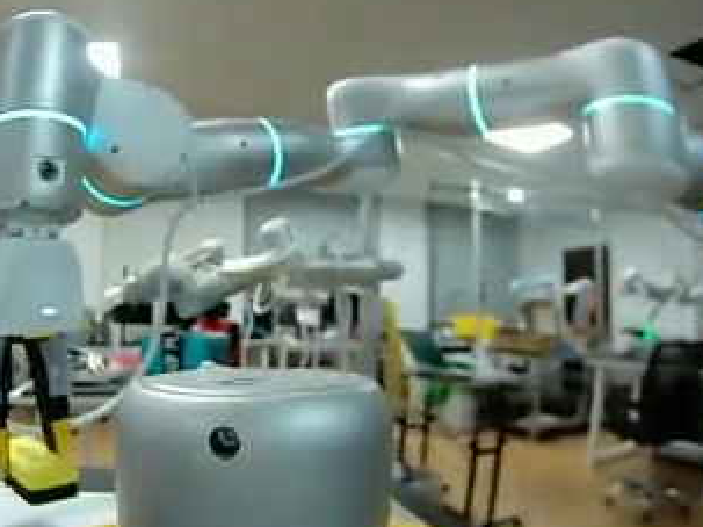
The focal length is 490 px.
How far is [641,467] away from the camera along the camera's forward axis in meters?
2.749

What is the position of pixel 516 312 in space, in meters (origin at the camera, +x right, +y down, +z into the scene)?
(1.734, 0.468, 4.937)

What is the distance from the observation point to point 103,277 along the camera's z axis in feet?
14.305

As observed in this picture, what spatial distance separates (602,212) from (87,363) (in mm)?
5254

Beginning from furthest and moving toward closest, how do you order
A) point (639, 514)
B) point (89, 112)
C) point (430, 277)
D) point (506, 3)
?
point (430, 277)
point (506, 3)
point (639, 514)
point (89, 112)

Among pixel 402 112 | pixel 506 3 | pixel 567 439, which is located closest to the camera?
pixel 402 112

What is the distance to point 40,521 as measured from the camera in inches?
13.84

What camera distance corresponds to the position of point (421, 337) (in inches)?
97.46

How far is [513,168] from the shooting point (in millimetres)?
5062

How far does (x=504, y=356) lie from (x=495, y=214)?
4.971ft

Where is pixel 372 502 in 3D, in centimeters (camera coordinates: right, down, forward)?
(0.5, 3.9, 7.5)

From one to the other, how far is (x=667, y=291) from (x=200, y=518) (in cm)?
391.0

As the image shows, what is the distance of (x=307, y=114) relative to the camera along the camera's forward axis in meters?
3.862

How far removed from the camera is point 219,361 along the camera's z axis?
1472 millimetres

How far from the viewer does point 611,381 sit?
125.91 inches

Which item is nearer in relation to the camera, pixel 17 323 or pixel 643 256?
pixel 17 323

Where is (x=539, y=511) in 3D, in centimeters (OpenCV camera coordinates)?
(103.2, 123.5, 219.9)

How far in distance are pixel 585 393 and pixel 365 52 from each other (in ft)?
11.271

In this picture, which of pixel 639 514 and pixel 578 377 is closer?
pixel 639 514

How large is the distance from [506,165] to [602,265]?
1506mm

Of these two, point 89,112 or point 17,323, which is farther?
point 89,112

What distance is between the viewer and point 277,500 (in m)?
0.065

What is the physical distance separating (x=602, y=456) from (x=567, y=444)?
57.3cm
